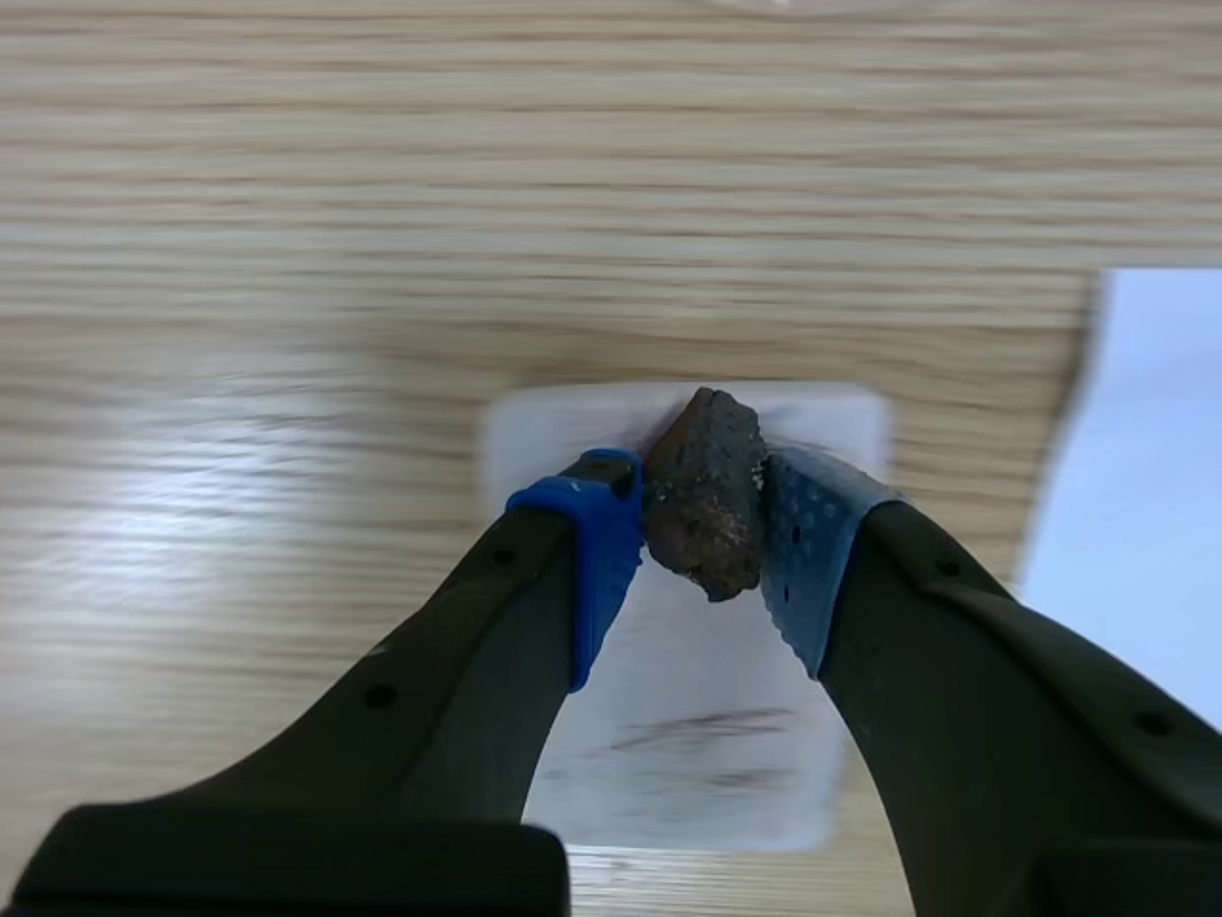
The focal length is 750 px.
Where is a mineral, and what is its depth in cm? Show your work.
Position in the image: (703, 495)
Endpoints: (644, 492), (761, 496)
Span in the image = √((761 − 644)² + (496 − 492)²) = 117 px
Actual span ≈ 2.0 cm
Depth = focal length × actual span / span in the image = 750 × 2.0 / 117 = 12.8 cm
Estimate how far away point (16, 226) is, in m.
0.117
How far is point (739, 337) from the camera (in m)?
0.119
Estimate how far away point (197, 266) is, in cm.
11.9
